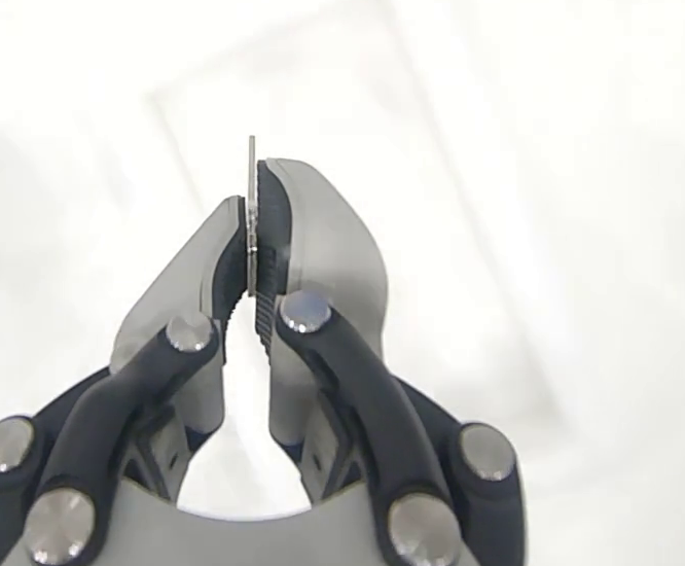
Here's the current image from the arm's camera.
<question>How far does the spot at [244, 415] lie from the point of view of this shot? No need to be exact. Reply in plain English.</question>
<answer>Somewhere near 0.28 meters.</answer>
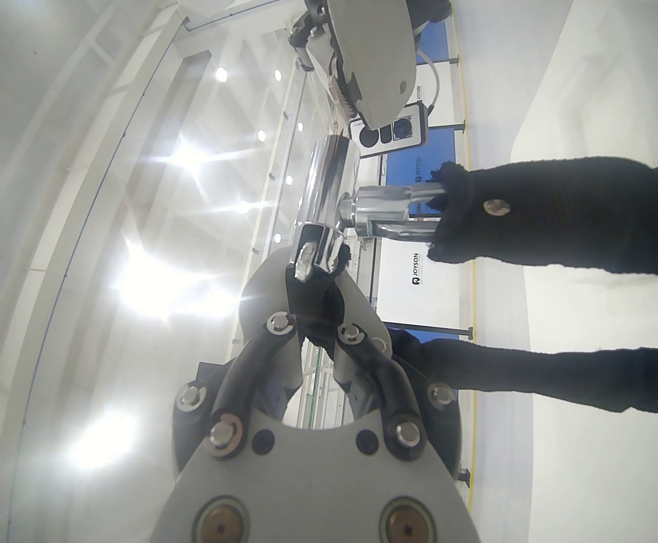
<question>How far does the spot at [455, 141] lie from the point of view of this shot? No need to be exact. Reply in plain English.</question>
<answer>Somewhere near 3.27 meters.</answer>
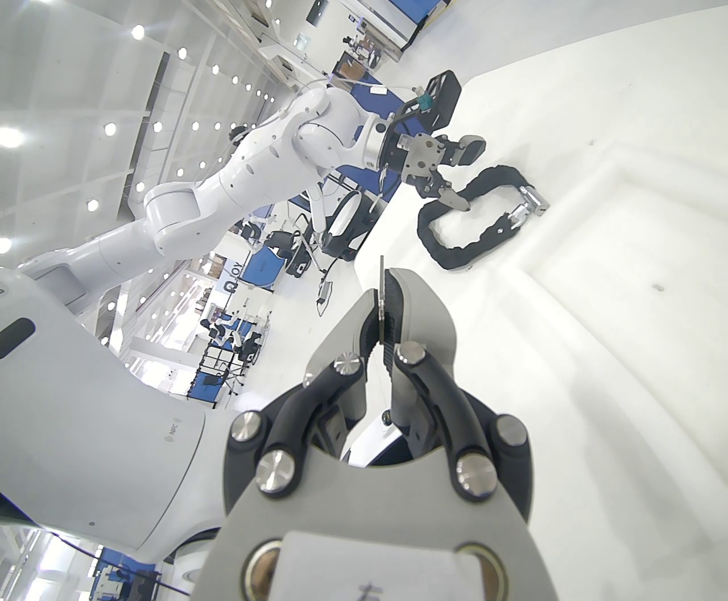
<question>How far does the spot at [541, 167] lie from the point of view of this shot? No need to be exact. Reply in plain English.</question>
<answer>Somewhere near 0.37 meters.</answer>
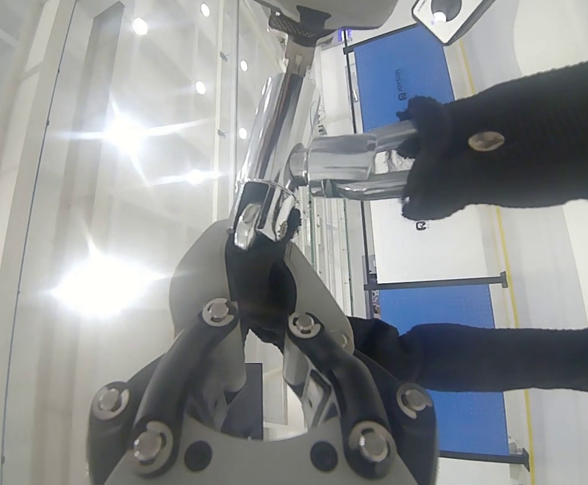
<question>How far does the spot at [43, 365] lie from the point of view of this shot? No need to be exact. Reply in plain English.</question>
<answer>Somewhere near 3.26 meters.</answer>
